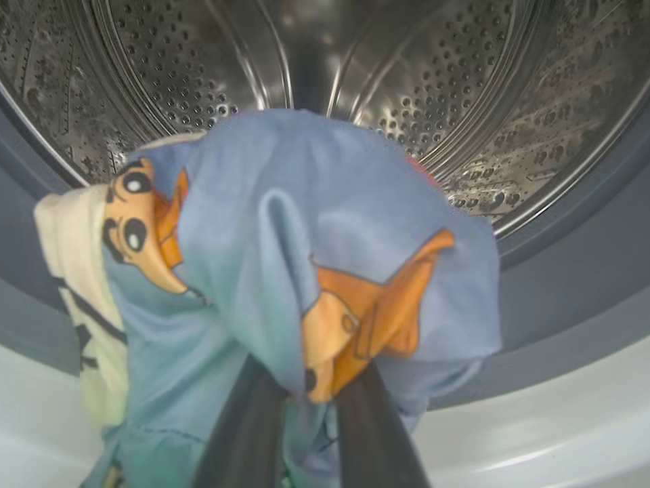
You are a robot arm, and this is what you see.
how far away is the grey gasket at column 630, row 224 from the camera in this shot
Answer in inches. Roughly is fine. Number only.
5

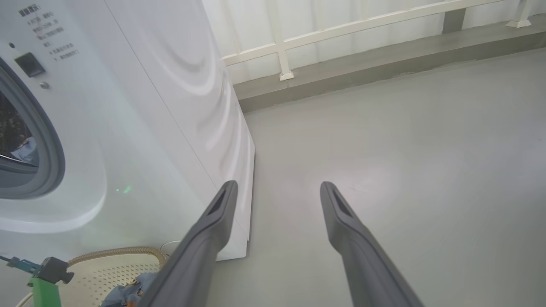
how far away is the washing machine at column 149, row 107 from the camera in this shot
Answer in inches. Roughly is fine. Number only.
10

